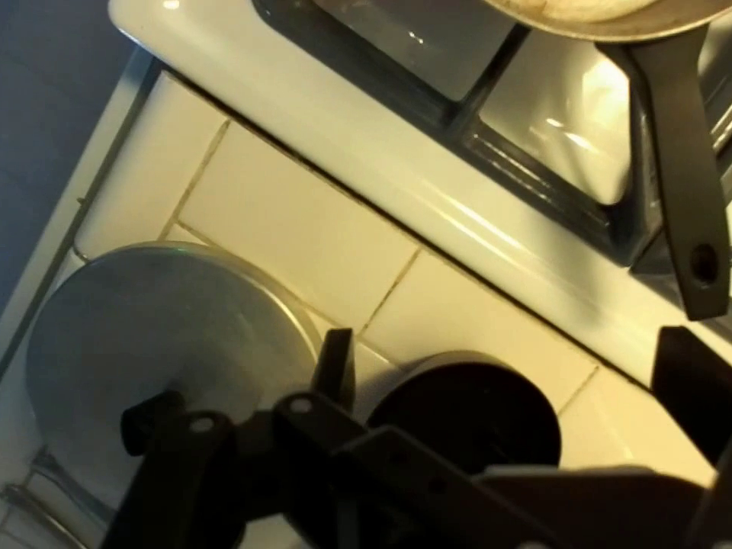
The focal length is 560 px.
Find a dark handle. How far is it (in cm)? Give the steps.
Position in the image: (658, 62)
Edges: (653, 40), (703, 318)
Size in the image = sqrt((703 - 653)^2 + (318 - 40)^2) = 282 px
Actual size: about 10.5 cm
Depth = focal length * actual size / size in the image = 560 * 10.5 / 282 = 20.9 cm
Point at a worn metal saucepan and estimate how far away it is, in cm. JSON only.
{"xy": [647, 33], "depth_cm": 18.4}
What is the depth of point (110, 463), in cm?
28.8
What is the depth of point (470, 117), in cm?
25.5
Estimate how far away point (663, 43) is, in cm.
19.1
